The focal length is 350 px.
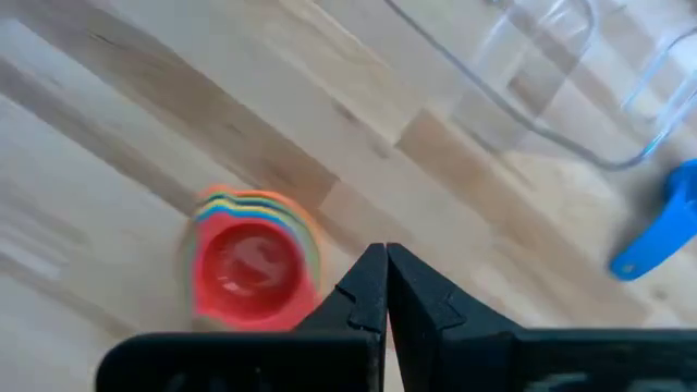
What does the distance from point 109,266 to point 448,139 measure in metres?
0.265

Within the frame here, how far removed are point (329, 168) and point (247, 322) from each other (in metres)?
0.122

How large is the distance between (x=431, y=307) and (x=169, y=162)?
235 millimetres

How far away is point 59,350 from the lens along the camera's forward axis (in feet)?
0.805

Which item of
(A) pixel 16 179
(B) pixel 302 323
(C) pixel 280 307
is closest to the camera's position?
(B) pixel 302 323

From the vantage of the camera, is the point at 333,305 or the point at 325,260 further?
the point at 325,260

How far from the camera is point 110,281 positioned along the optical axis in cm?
24.7

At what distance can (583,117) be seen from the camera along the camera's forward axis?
293mm

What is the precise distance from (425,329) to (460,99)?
24.2 centimetres

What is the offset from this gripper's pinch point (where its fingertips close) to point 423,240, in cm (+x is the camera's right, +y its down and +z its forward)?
(4.4, 1.5, 17.2)

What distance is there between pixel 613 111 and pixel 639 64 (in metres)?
0.046

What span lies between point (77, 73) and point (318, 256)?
205mm

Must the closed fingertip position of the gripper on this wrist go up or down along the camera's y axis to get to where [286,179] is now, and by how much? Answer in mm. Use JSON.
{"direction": "up", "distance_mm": 32}

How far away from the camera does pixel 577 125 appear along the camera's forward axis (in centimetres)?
29.4

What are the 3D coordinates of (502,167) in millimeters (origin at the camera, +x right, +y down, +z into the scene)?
(120, -25, 286)

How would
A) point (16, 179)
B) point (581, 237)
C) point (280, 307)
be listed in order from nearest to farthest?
point (280, 307)
point (16, 179)
point (581, 237)

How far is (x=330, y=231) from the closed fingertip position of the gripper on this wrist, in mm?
162

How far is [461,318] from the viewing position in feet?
0.202

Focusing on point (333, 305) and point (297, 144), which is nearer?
point (333, 305)

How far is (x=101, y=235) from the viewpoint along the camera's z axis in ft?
0.797

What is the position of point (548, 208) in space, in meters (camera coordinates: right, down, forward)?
(0.164, 0.009, 0.297)

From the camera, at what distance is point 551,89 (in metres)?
0.287

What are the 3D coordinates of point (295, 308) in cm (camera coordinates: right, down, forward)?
(-3.3, 6.2, 19.7)

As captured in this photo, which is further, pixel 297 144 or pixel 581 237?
pixel 581 237

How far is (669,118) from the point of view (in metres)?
0.306

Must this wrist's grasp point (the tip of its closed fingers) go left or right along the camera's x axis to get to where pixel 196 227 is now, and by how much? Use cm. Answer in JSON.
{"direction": "left", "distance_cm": 9.7}

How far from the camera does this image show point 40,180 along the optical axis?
23.4 centimetres
